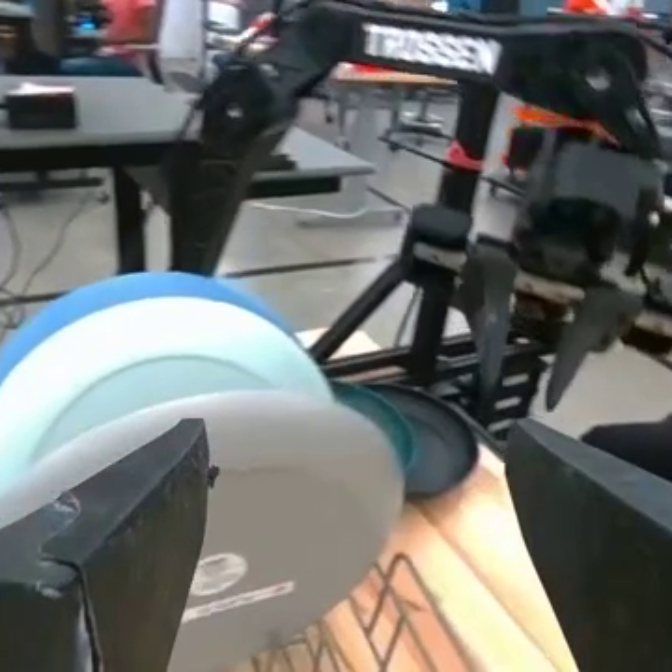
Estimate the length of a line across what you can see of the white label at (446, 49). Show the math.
Real size ≈ 8.9 cm
Endpoints: (367, 37), (497, 58)
Size in pixels = √((497 - 367)² + (58 - 37)²) = 132 px
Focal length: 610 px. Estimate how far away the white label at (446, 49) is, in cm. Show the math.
Distance = focal length × real size / size in pixels = 610 × 8.9 / 132 = 41.1 cm
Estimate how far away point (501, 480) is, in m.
0.69
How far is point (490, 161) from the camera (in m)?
0.68
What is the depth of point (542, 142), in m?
0.40
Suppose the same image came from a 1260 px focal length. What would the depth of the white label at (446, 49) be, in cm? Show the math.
Distance = focal length × real size / size in pixels = 1260 × 8.9 / 132 = 85.0 cm
